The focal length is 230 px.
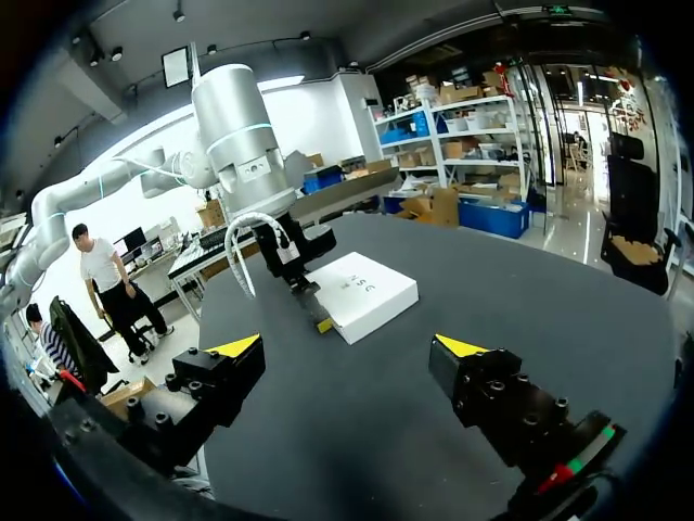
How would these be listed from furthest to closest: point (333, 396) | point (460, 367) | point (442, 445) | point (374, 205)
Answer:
point (374, 205) → point (333, 396) → point (442, 445) → point (460, 367)

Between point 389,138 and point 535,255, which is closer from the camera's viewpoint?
point 535,255

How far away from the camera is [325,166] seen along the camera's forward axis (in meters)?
2.376

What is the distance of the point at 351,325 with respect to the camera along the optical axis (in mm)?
311

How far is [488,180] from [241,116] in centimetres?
297.2

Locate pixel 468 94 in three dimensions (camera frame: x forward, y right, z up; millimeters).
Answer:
(1718, 1278, 1784)

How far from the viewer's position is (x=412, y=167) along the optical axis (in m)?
3.066

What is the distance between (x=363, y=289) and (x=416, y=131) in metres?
3.105

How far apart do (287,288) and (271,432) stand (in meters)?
0.353

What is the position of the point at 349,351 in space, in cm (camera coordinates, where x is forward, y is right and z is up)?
(30.6, 0.0, -12.7)

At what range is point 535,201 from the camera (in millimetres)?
1794

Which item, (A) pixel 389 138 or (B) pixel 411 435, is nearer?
(B) pixel 411 435

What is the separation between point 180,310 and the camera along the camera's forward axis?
2467 mm

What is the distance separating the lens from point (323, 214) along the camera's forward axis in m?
2.167

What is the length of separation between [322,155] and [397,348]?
12.463ft

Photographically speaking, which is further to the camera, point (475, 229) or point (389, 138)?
point (389, 138)

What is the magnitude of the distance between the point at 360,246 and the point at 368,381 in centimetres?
42.0

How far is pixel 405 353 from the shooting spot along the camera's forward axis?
0.276m

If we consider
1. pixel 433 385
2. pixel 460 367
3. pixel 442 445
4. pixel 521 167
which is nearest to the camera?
pixel 460 367

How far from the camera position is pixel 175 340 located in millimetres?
1834

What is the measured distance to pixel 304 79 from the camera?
2.884 meters

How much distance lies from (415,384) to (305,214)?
75.46 inches

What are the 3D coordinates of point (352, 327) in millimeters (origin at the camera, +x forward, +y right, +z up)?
(312, 4, -92)
